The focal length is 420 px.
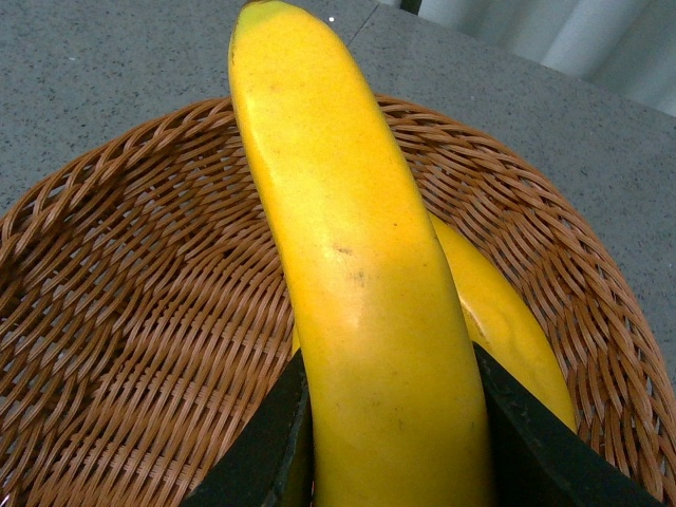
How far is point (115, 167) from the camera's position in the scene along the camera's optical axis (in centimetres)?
17.2

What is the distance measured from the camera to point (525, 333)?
0.171 metres

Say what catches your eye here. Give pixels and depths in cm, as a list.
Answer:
- banana (349,265): 7.6 cm

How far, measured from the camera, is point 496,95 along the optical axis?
33.4 cm

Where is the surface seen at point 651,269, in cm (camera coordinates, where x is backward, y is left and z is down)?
(-26.6, -20.0, 0.7)

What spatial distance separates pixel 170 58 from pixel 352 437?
0.317m

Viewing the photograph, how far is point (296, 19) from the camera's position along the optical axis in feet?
0.322

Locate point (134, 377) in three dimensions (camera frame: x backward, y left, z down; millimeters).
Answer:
(-184, 90, 52)

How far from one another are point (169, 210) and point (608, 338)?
0.201 meters

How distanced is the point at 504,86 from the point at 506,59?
1.51 inches

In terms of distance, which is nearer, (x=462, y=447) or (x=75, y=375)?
(x=462, y=447)

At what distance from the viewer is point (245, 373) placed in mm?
192

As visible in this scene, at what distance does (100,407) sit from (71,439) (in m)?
0.015

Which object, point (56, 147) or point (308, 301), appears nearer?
point (308, 301)

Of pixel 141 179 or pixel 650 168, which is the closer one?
pixel 141 179

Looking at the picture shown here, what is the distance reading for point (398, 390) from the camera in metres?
0.072

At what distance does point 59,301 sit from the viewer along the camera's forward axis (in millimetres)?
170

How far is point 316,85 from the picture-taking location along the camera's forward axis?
0.089m
